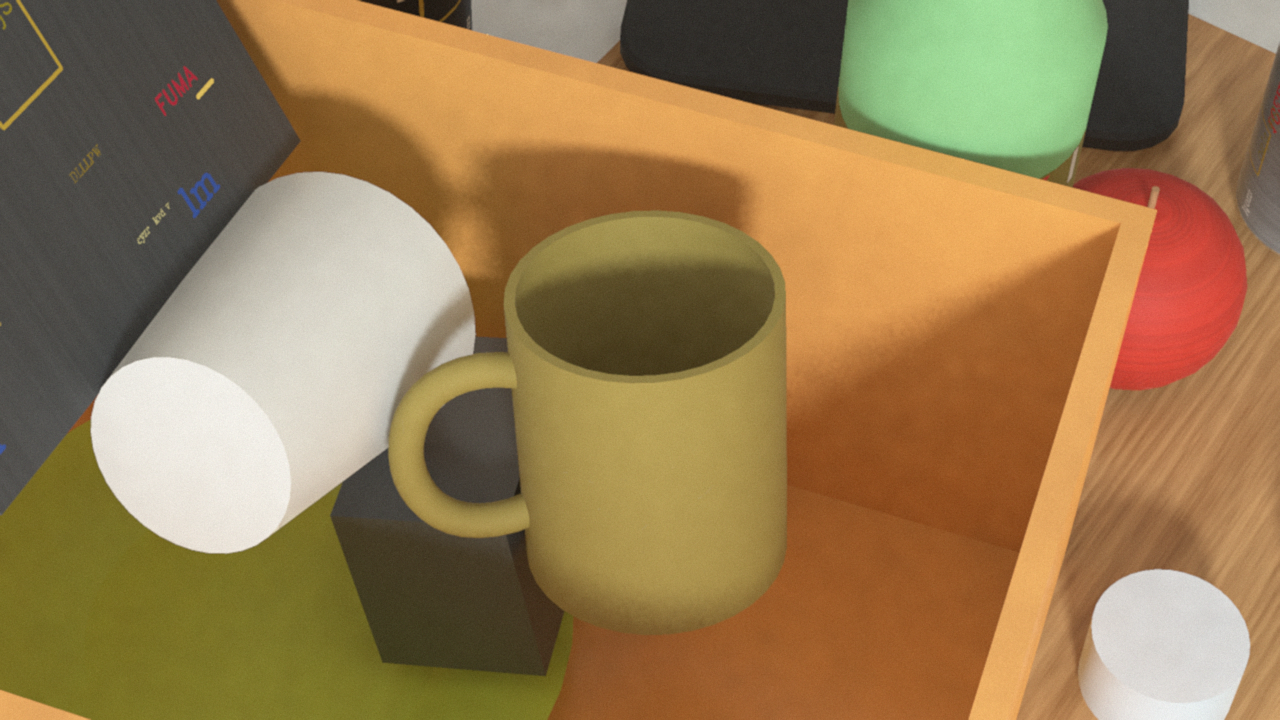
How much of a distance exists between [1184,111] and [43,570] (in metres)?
0.465

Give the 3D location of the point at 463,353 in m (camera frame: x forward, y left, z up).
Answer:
(0.732, 0.051, 0.002)

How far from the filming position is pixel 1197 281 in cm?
84.0

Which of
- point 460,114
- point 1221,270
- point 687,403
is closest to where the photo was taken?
point 687,403

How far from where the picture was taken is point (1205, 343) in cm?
85.1

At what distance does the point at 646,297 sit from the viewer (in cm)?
73.3

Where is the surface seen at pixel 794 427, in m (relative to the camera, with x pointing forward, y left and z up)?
(0.833, -0.051, -0.022)

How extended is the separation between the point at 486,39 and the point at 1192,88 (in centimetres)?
35.0

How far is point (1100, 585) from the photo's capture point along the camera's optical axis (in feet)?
2.751

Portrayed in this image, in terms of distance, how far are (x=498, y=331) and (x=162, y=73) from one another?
17.6cm

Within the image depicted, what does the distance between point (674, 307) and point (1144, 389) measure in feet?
0.709

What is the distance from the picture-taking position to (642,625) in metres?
0.714

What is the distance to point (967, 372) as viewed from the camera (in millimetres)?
782

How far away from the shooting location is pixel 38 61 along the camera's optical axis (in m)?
0.671

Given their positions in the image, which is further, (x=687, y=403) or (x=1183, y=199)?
(x=1183, y=199)

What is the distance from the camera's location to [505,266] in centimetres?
82.0

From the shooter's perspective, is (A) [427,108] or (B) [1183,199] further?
(B) [1183,199]

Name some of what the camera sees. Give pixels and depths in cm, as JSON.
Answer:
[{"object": "cup", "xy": [279, 361], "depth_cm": 66.3}]
